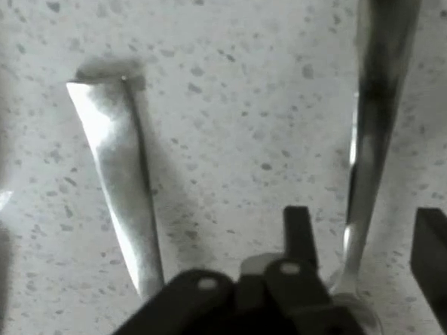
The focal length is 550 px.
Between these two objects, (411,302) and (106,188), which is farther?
(411,302)

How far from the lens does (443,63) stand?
0.486 ft

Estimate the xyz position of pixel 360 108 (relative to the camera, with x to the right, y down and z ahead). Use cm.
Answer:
(3.9, -1.7, 15.7)

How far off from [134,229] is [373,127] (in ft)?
0.271

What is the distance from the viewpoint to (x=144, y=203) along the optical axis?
0.178 meters

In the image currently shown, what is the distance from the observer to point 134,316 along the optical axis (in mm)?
109

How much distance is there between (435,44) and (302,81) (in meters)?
0.037

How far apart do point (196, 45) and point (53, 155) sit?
60 millimetres

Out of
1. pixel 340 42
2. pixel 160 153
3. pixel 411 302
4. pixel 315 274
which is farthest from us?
pixel 411 302

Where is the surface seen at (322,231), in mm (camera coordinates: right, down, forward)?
(34, 22, 185)

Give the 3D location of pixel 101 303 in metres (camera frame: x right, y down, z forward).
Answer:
(-0.046, 0.052, 0.213)

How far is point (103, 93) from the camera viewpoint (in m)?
0.160

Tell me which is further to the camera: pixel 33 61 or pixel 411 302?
pixel 411 302

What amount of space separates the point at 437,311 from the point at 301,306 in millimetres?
52

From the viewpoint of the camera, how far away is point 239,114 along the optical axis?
0.534 ft

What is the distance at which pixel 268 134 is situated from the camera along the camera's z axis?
16.6 centimetres

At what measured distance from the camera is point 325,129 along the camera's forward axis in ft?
0.534

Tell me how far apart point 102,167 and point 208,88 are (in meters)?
0.042

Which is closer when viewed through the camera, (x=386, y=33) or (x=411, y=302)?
(x=386, y=33)

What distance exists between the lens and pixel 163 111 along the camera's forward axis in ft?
0.539

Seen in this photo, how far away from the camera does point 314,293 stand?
0.114m

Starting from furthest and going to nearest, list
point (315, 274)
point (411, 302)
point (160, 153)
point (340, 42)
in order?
1. point (411, 302)
2. point (160, 153)
3. point (340, 42)
4. point (315, 274)

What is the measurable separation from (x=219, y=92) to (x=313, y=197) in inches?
1.85
